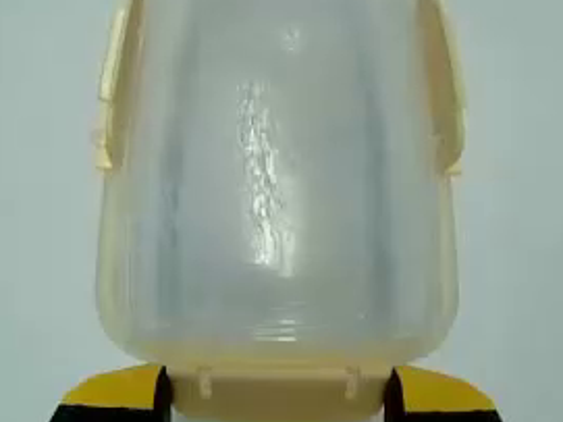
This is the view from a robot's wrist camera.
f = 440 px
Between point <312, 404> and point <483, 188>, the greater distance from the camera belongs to point <483, 188>.
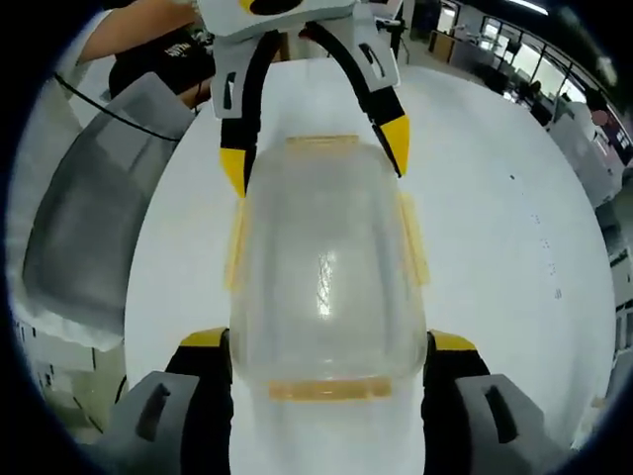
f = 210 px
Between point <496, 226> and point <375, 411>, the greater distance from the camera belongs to point <496, 226>.
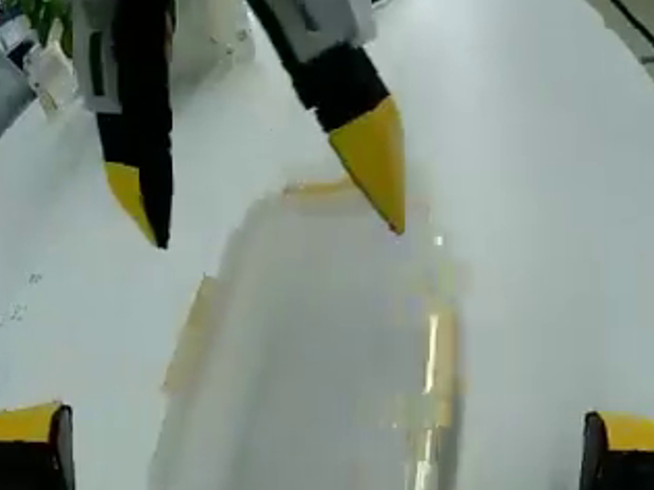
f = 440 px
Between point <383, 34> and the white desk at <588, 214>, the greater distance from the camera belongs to point <383, 34>.
